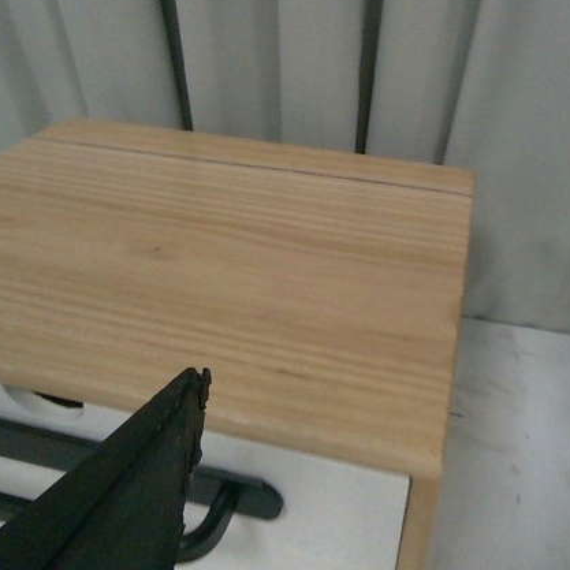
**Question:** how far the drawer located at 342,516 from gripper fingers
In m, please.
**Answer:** I'd put it at 0.162 meters.

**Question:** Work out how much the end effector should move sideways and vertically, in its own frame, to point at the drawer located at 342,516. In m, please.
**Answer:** Go 0.016 meters to the left and 0.146 meters down.

